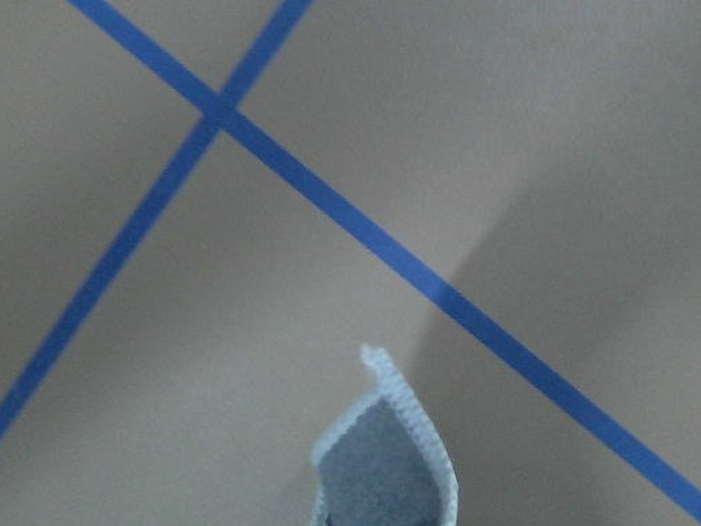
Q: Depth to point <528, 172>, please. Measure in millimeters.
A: 252
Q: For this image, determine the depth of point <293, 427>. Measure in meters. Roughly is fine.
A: 0.28
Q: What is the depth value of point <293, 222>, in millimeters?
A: 269
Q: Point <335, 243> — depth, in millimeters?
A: 267
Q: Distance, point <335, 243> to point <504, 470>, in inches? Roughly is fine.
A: 5
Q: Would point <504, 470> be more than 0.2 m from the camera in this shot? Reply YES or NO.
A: YES.
